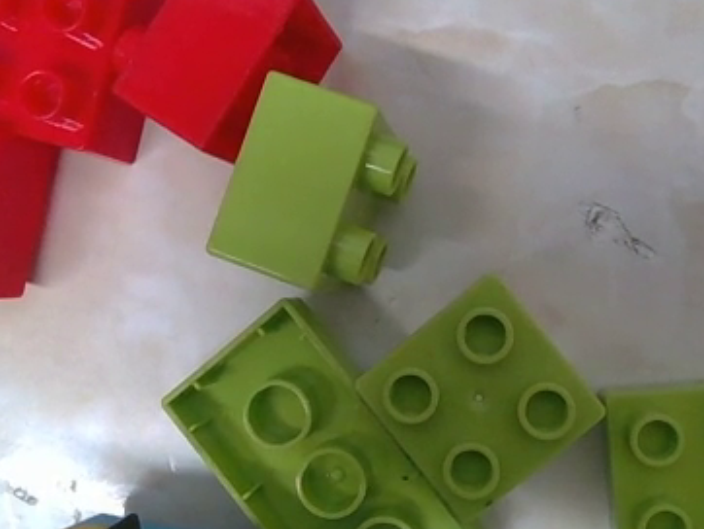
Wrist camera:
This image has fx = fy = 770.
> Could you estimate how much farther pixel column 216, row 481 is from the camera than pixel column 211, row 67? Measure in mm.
31 mm
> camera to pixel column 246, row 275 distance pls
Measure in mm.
158 mm
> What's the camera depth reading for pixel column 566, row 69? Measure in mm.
147 mm
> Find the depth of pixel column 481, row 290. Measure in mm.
130 mm
